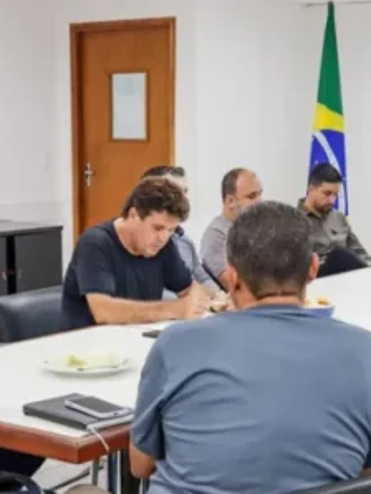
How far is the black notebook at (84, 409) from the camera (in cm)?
234.8
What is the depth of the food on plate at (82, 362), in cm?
282.4
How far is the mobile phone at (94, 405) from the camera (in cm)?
240.0
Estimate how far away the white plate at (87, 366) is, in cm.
277.1
